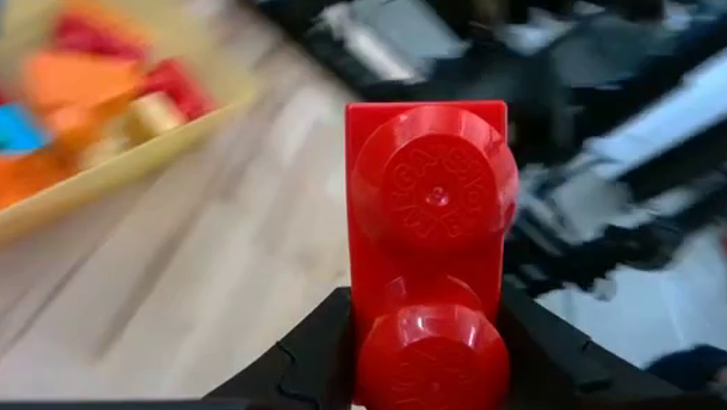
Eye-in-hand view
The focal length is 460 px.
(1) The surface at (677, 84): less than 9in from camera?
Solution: no
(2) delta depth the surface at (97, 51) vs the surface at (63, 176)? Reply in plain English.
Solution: Taking the surface at (63, 176) as the reference, the surface at (97, 51) is farther away by 2.2in.
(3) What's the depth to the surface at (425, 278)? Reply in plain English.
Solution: The surface at (425, 278) lies at roughly 3.3in from the camera.
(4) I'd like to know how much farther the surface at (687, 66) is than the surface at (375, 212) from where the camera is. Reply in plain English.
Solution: Subtracting the depth of the surface at (375, 212) from that of the surface at (687, 66) gives 16.2in.
